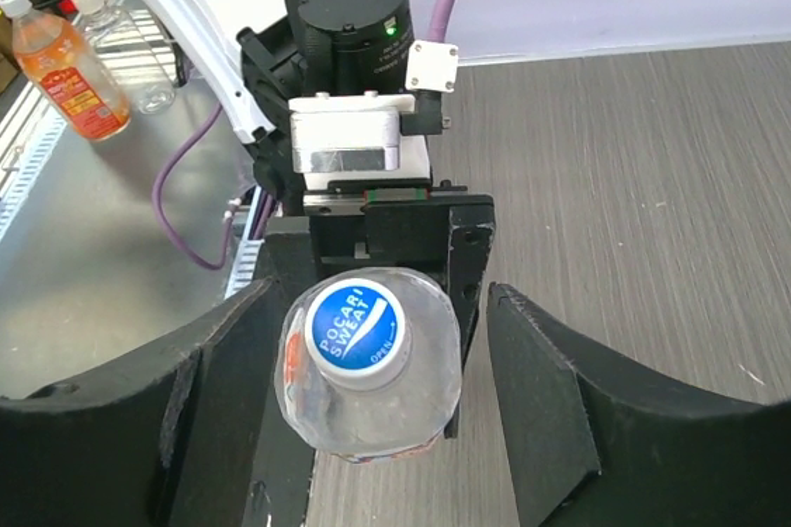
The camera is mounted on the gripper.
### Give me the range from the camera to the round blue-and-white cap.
15.3 cm.

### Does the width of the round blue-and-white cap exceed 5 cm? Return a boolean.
False

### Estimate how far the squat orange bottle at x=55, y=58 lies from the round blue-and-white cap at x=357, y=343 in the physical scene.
69.6 cm.

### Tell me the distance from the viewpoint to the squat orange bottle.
66.9 cm.

